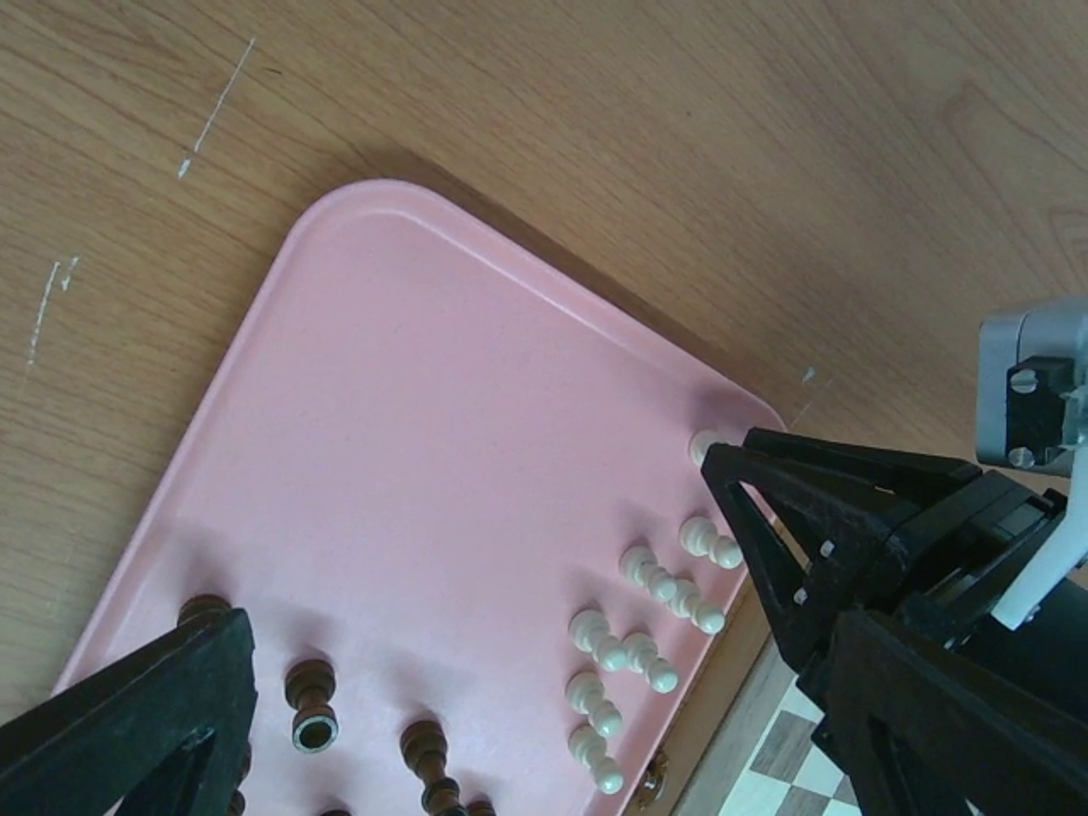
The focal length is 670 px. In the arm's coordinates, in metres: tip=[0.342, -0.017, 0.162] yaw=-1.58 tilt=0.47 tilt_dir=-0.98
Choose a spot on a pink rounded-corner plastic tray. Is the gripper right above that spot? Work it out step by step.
Pink rounded-corner plastic tray: at (436, 437)
Where the gripper would land: (379, 443)
Offset right in the image ~ 0.019 m
Offset up in the image ~ 0.000 m
Image right, in the arm's axes = (cos(yaw), sin(yaw)) = (cos(-1.58), sin(-1.58)) = (-0.009, -1.000)
Image up, in the arm's axes = (-sin(yaw), cos(yaw)) = (1.000, -0.009)
Move = offset right * image right + offset up * image up = 0.019 * (-0.009, -1.000) + 0.000 * (1.000, -0.009) = (0.000, -0.019) m
Goal = tip + move = (0.342, -0.017) + (0.000, -0.019) = (0.342, -0.036) m
Distance to move = sqrt(0.000**2 + (-0.019)**2) = 0.019 m
Lined up (within 0.02 m)? 0.019 < 0.02, so yes
